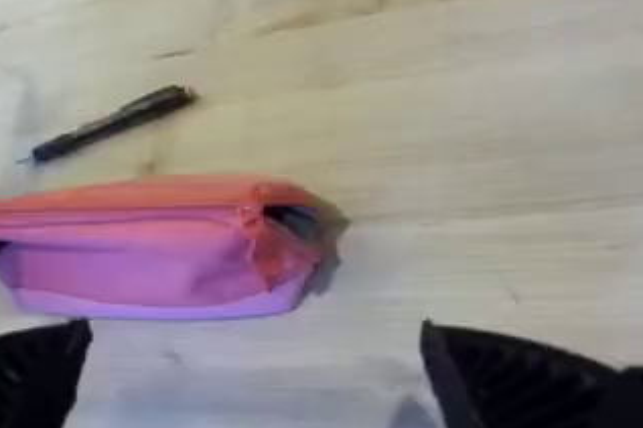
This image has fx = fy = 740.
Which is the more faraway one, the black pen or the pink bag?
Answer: Depth comparison of the black pen and the pink bag: the farther is the black pen.
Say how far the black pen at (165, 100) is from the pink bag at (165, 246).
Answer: Between the black pen at (165, 100) and the pink bag at (165, 246), the distance is 15.0 cm.
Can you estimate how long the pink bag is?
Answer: Measured along its longest side, the pink bag is about 19.1 cm.
